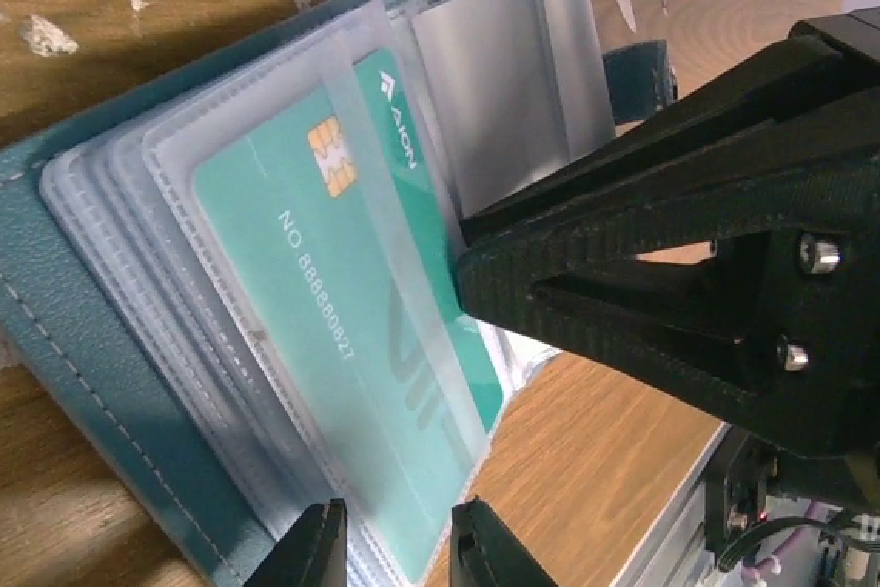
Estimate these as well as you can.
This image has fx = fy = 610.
Prompt: Where does the teal chip card sit laterally compared with the fingertips, in centimeters? Just the number. Positive means right.
Response: -1.7

Prompt: In the tool frame, what's the up-or-down component of the offset to the teal chip card from the tool axis, in centimeters? Just the number. Positive means down.
Response: -5.1

Prompt: How far should I advance the hand so its fingertips are level with the teal chip card, in centimeters? Just the number.
Response: 1.7

